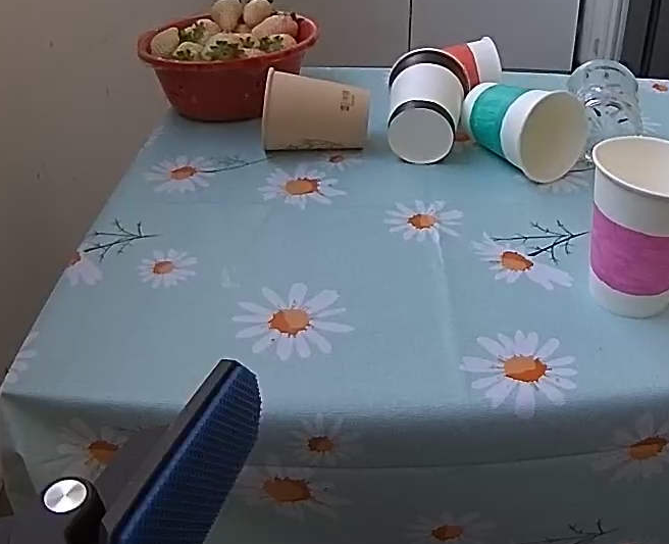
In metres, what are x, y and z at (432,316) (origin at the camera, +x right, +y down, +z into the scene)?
(0.056, 0.026, 0.359)

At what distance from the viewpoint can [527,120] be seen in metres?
0.443

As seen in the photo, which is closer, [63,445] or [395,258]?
[63,445]

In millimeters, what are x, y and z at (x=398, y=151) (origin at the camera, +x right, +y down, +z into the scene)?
(51, -98, 506)

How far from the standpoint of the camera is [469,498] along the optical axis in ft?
1.104

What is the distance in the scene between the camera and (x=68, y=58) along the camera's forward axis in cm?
86.9

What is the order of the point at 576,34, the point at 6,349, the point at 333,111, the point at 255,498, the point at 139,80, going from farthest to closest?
1. the point at 576,34
2. the point at 139,80
3. the point at 6,349
4. the point at 333,111
5. the point at 255,498

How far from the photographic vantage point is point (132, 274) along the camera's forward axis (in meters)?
0.403

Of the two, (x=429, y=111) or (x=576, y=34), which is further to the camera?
(x=576, y=34)

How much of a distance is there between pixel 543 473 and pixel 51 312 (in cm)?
30.6

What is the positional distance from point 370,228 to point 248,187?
0.114m

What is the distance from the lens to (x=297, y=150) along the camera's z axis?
0.538 m

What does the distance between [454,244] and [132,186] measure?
0.870 feet

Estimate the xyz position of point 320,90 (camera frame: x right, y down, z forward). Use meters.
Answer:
(-0.014, -0.146, 0.502)

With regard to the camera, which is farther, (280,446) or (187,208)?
(187,208)

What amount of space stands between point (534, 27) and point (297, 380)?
5.467ft

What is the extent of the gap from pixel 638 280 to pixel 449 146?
0.705 ft

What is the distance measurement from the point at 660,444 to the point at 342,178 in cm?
30.6

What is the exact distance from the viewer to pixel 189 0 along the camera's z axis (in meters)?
1.366

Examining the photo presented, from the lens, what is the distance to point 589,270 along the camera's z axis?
0.358 meters

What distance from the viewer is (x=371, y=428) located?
1.004 ft

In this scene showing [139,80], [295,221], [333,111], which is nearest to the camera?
[295,221]

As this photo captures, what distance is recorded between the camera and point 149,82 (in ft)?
3.938
